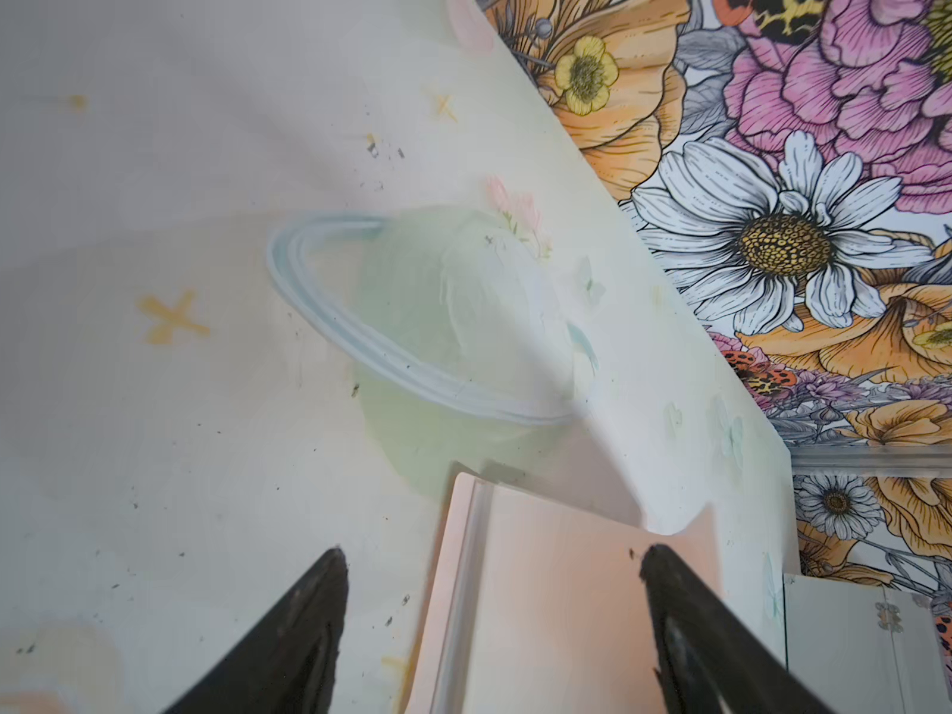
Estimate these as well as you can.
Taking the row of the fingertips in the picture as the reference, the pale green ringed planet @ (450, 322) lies above it.
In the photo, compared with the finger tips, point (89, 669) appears lower.
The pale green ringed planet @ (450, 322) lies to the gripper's left.
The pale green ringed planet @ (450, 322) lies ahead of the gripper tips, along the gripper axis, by 0.169 meters.
